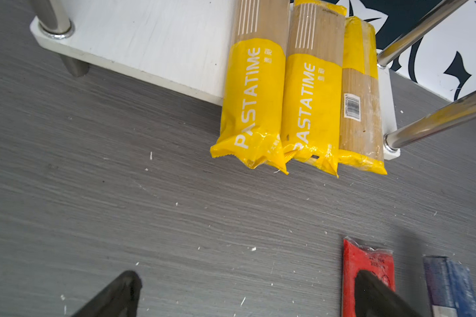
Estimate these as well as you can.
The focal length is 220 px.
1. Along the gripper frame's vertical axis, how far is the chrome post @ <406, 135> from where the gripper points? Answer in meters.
down 0.029
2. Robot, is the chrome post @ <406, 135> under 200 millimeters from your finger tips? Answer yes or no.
No
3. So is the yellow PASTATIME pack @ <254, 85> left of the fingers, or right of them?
right
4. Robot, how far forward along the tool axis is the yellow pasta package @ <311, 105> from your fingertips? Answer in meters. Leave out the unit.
0.220
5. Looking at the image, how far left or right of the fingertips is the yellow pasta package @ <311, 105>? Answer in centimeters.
right 9.1
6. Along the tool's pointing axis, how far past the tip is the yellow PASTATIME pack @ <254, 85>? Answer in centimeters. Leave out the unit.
19.3
